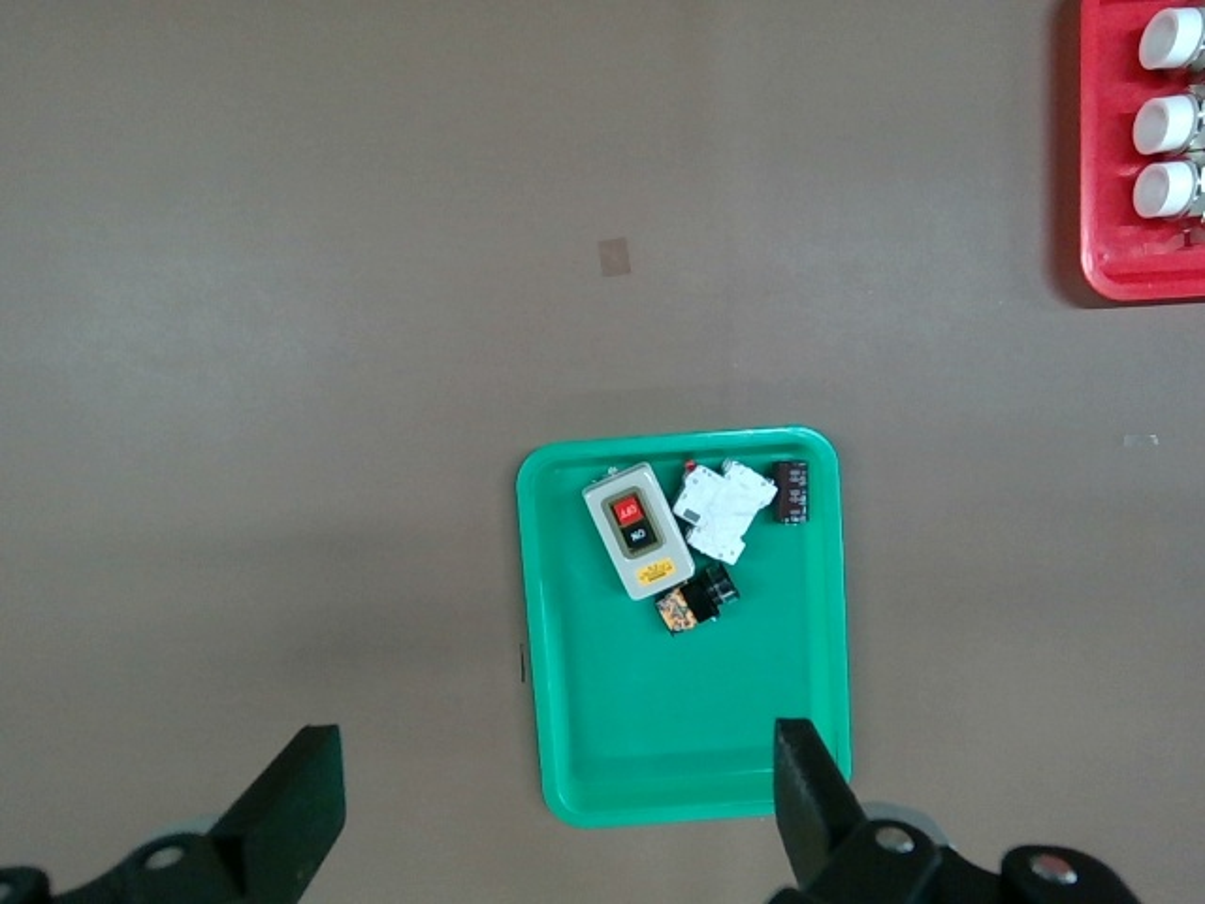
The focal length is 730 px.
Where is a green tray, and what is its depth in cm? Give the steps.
Pixel: (654, 720)
Edge pixels: (674, 436), (701, 817)
Span in pixels = √((701 - 674)² + (817 - 436)²) = 382 px
True span ≈ 32.7 cm
Distance from the camera = focal length × true span / span in pixels = 730 × 32.7 / 382 = 62.5 cm
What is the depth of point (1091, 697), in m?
0.642
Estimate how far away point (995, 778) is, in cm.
64.9
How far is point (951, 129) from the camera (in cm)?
59.2
